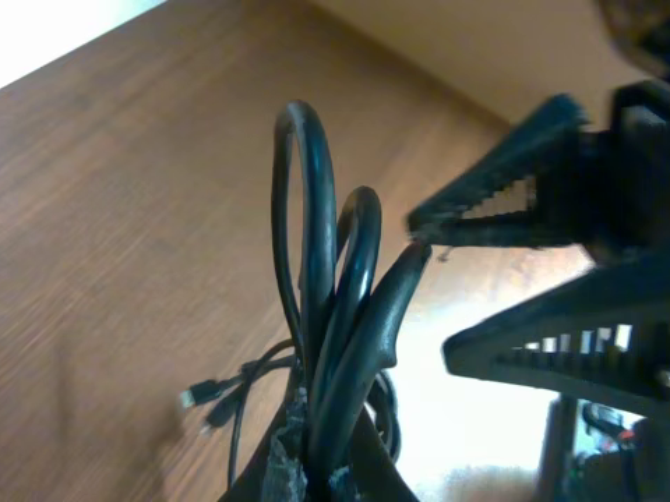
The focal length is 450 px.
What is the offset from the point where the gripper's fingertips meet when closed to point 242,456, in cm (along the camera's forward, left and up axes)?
(29.5, 7.9, -14.4)

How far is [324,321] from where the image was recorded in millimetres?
75

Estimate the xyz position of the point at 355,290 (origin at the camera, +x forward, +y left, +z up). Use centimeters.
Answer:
(7.6, -0.3, -0.7)

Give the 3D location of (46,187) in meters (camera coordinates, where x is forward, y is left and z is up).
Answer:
(0.461, 0.297, 0.065)

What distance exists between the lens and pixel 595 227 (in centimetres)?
18.7

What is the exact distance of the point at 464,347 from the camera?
135mm

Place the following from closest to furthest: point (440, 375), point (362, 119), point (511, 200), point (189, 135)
point (511, 200) → point (440, 375) → point (189, 135) → point (362, 119)

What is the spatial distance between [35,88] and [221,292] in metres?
0.33

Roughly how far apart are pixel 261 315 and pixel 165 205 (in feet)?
0.54

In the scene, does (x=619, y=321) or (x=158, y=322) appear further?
(x=158, y=322)

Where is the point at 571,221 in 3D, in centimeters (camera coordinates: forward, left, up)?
(19.4, -10.1, 1.3)

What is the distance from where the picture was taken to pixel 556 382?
0.14 meters

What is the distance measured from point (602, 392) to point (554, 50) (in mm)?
729

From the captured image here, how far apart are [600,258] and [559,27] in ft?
2.16

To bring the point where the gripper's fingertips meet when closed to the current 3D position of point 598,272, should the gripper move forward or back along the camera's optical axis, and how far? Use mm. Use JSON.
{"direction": "forward", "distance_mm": 27}

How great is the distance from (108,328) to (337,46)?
586mm

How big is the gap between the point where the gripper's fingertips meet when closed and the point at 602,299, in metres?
0.08

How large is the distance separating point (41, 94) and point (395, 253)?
45.7 centimetres

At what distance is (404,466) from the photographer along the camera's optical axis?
0.43 metres

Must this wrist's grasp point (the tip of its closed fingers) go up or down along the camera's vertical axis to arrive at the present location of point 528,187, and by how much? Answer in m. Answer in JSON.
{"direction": "up", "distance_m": 0.060}

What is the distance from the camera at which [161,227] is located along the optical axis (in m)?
0.48

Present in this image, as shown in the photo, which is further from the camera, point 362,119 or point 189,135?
point 362,119

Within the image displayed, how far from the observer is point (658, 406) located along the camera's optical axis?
13.3 centimetres

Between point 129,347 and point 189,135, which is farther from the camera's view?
point 189,135

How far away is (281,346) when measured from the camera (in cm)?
45.0

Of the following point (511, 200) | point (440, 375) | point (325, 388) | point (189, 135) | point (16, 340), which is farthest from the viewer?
point (189, 135)

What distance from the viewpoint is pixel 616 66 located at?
692 mm
